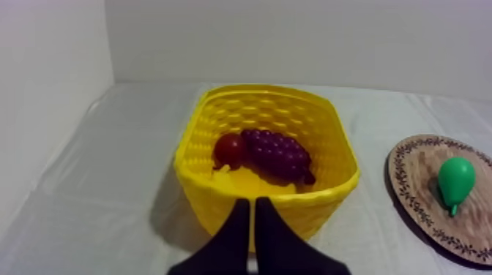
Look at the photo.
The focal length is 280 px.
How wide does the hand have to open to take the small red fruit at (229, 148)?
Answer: About 4.4 cm across.
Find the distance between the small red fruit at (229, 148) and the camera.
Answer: It's 40.8 cm away.
